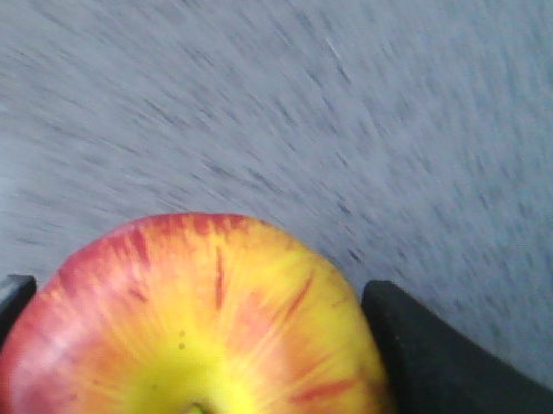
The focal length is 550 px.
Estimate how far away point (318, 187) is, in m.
0.203
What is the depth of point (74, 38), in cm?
22.1
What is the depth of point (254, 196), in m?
0.204
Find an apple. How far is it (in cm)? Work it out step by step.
Pixel: (195, 338)
Edges: (7, 340), (372, 340)
Apparent size = 372 − 7 = 365 px
True size ≈ 6.0 cm
Distance from the camera = focal length × true size / apparent size = 550 × 6.0 / 365 = 9.0 cm
